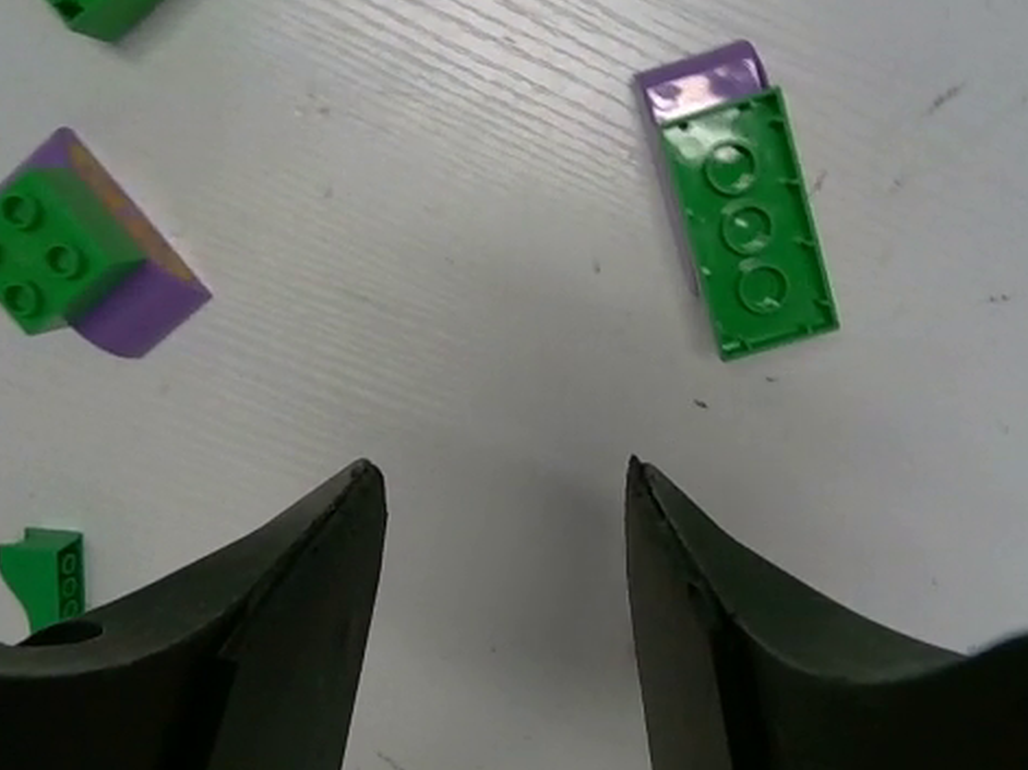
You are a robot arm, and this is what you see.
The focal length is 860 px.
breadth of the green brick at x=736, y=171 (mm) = 31
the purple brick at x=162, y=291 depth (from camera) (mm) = 246
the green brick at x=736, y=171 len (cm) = 6
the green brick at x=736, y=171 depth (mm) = 217
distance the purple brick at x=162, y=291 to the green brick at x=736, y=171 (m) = 0.16
